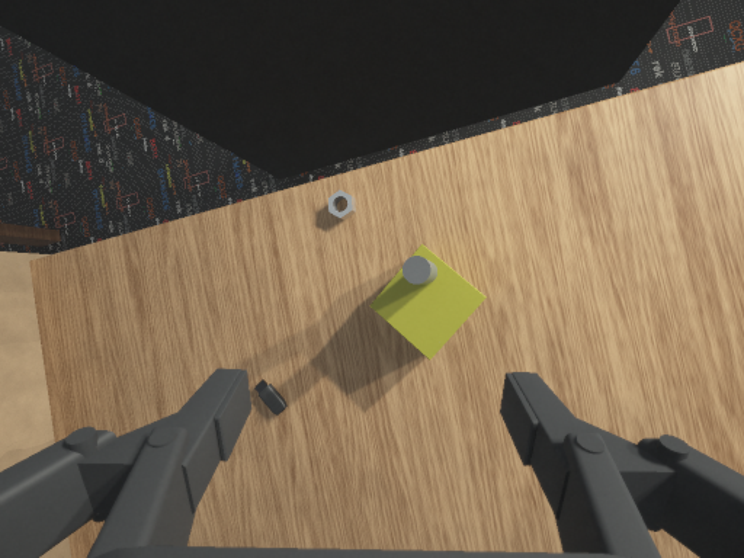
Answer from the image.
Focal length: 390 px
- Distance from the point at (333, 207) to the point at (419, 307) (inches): 6 in
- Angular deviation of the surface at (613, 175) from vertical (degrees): 90 degrees
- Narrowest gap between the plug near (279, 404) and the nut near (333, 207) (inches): 8 in
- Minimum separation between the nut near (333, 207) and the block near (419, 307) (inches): 3 in
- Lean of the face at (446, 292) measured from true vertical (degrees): 90 degrees
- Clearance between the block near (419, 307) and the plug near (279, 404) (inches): 6 in
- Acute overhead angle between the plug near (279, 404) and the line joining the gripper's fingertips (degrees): 44 degrees
